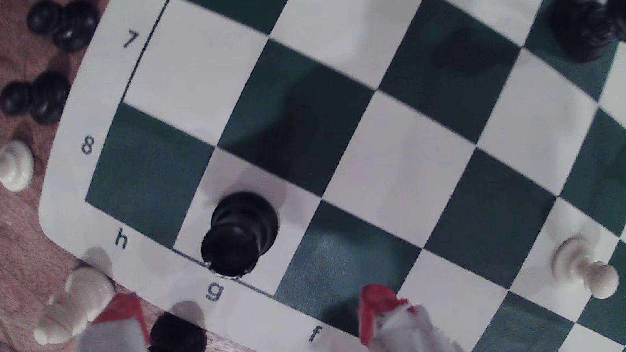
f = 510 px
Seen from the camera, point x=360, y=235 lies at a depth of 0.158 meters.
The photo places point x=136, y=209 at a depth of 0.159 meters.
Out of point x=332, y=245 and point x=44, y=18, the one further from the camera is point x=332, y=245.
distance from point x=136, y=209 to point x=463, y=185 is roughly 0.107 meters
